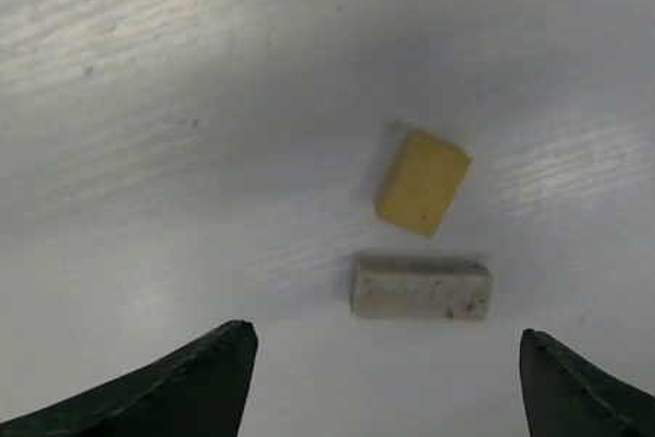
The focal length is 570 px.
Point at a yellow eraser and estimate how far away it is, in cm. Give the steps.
Location: (423, 182)
Opposite edges: (399, 226), (443, 139)
Size in the image = √((443 - 399)² + (226 - 139)²) = 97 px
Real size ≈ 3.3 cm
Distance from the camera = focal length · real size / size in the image = 570 · 3.3 / 97 = 19.4 cm
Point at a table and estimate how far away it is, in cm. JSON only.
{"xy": [116, 96], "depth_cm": 17.5}
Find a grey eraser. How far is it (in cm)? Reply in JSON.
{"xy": [420, 286], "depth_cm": 21.6}
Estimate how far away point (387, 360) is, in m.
0.241
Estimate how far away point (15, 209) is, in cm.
18.4
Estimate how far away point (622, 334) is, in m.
0.261
